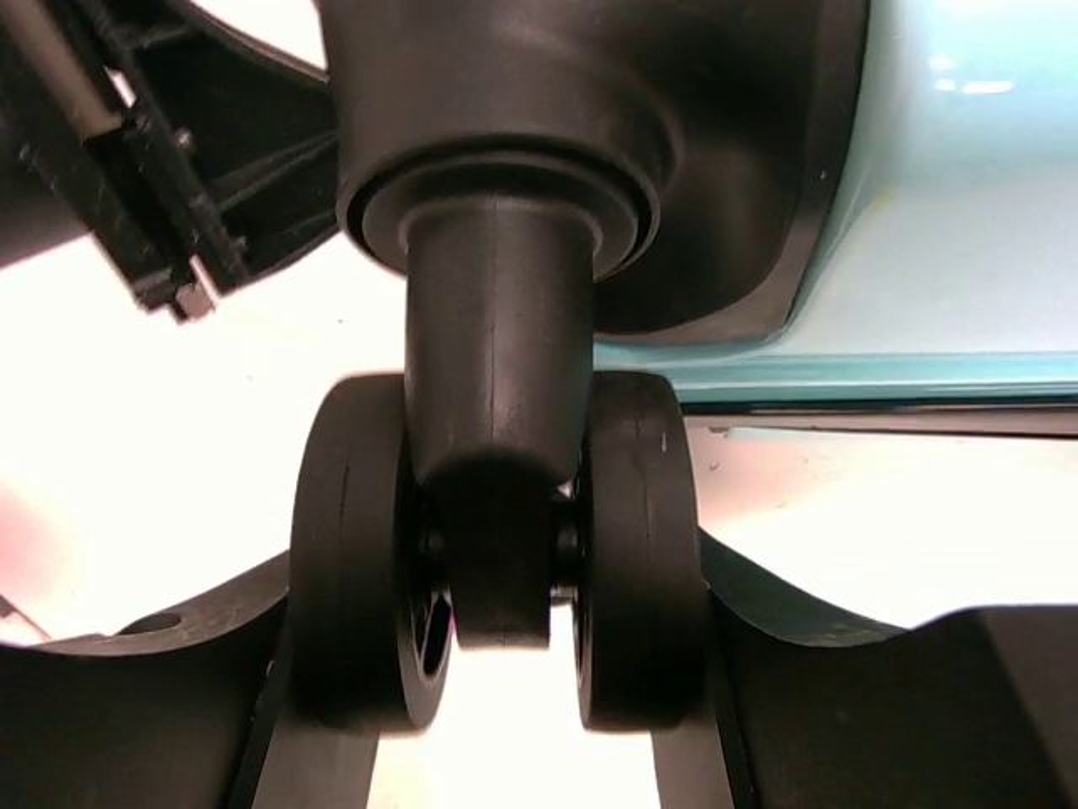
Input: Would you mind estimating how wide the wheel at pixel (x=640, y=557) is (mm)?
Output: 14
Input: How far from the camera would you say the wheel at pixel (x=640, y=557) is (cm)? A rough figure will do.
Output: 8
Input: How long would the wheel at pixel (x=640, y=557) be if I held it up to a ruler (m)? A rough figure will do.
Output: 0.05
